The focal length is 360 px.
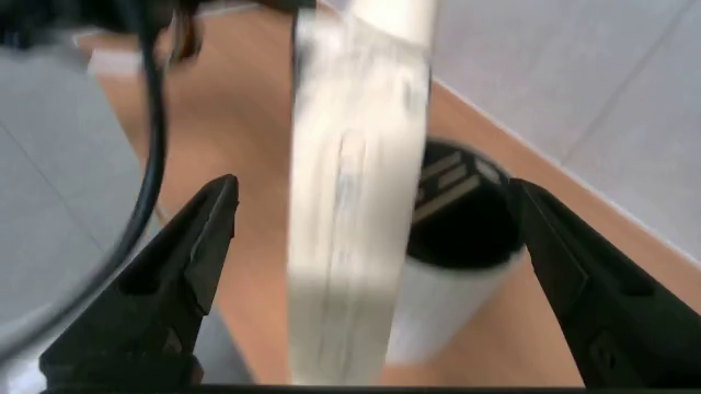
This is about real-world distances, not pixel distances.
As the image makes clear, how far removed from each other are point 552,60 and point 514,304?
1.186 feet

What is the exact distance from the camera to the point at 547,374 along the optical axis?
0.397 meters

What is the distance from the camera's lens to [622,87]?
473 millimetres

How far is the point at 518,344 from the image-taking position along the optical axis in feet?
1.367

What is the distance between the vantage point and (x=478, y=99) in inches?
25.90

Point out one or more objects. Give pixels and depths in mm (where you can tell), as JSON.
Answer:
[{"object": "worktop", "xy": [229, 99], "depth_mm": 687}, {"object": "holder", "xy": [449, 306]}, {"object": "white utensil", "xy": [351, 219]}]

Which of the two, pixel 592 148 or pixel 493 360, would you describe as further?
pixel 592 148

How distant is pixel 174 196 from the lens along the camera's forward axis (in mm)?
489

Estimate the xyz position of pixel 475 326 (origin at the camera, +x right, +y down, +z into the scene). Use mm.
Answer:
(150, 150, 423)

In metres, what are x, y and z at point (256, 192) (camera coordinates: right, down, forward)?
(-0.133, -0.010, 0.526)

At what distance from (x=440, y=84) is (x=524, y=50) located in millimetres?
179

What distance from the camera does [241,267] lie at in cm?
43.8

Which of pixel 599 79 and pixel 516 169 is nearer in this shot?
pixel 599 79

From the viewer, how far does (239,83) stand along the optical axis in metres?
0.730

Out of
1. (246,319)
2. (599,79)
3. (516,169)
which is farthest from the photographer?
(516,169)

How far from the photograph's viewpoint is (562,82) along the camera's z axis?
1.740ft

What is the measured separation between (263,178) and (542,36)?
46.9 cm

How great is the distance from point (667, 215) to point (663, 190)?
0.034 m
